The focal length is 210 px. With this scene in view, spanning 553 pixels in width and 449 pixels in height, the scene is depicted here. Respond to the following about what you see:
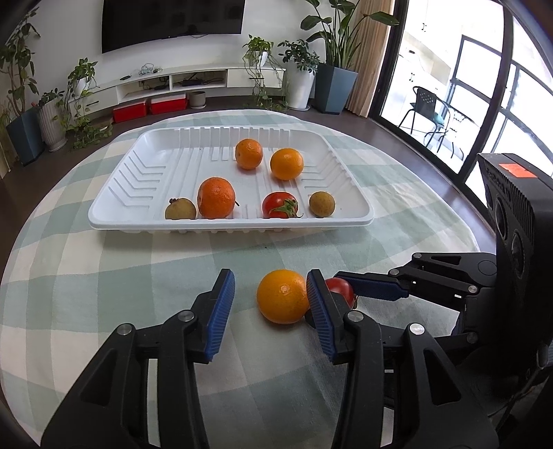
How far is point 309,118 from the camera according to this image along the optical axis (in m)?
1.84

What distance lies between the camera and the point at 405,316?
148 mm

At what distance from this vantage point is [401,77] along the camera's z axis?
1871mm

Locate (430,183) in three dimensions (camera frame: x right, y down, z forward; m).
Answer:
(1.384, -0.326, 1.435)

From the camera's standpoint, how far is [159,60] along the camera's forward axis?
137.1 centimetres

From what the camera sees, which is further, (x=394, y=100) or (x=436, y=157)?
(x=394, y=100)

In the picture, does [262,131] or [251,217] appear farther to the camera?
[262,131]

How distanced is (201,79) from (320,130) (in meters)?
1.85

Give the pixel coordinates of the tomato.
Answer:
[341,289]

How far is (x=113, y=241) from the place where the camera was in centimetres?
16.1

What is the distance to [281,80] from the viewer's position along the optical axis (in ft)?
5.50

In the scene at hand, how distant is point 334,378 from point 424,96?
275.7 cm

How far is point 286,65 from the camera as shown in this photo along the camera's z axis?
1661 mm

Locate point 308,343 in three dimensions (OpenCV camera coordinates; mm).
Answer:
(27, 86, 131)

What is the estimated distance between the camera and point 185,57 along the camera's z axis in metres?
1.46

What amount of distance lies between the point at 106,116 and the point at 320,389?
240.7 centimetres

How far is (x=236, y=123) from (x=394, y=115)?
2.76 meters

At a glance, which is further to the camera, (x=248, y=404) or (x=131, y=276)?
(x=131, y=276)

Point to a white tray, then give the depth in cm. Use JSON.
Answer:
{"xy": [228, 225], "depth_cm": 15.9}
